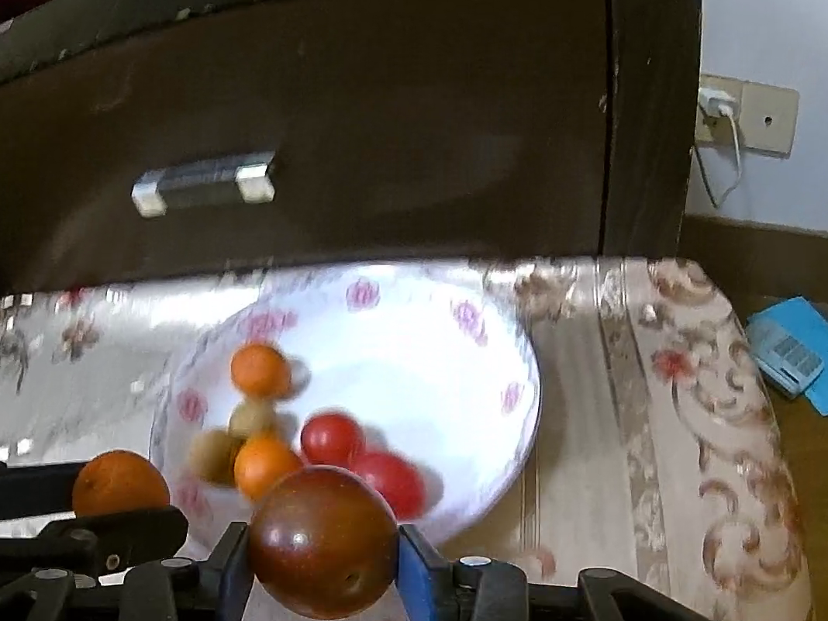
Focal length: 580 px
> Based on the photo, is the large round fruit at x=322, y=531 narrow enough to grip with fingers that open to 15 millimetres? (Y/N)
N
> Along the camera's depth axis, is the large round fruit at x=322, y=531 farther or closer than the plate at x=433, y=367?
closer
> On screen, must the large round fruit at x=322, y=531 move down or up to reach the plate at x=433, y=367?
up
